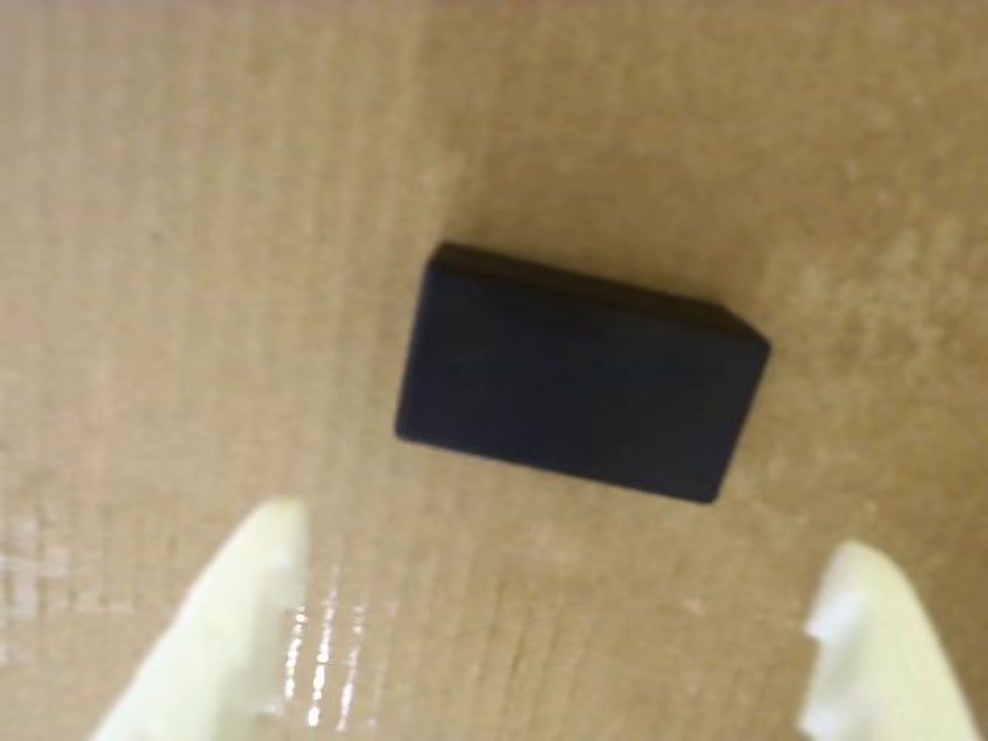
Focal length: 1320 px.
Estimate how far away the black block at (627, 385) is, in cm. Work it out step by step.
True span ≈ 3.6 cm
Endpoints: (412, 338), (745, 412)
Apparent span = √((745 - 412)² + (412 - 338)²) = 341 px
Distance from the camera = focal length × true span / apparent span = 1320 × 3.6 / 341 = 13.9 cm
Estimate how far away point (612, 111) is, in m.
0.14
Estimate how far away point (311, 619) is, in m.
0.17
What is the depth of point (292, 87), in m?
0.14
